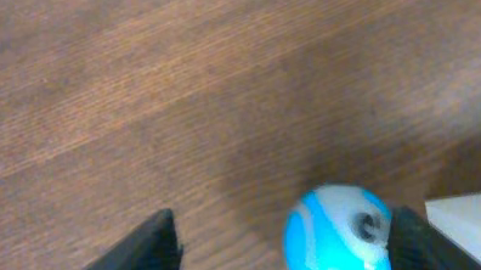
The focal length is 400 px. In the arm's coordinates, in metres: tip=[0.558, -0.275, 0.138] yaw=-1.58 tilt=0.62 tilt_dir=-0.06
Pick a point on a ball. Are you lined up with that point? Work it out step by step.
Ball: pixel (337, 231)
Spot straight below the gripper: (276, 183)
Offset right in the picture ≈ 0.024 m
Offset up in the picture ≈ -0.014 m
Picture right, in the arm's axes = (cos(yaw), sin(yaw)) = (cos(-1.58), sin(-1.58)) = (-0.009, -1.000)
Picture up, in the arm's axes = (-sin(yaw), cos(yaw)) = (1.000, -0.009)
Move = offset right × picture right + offset up × picture up = 0.024 × (-0.009, -1.000) + (-0.014) × (1.000, -0.009) = (-0.014, -0.024) m
New position = tip + move = (0.558, -0.275) + (-0.014, -0.024) = (0.544, -0.299) m
Distance to move = √((-0.014)² + (-0.024)²) = 0.028 m
Lined up (within 0.02 m)? 0.028 ≥ 0.02, so no
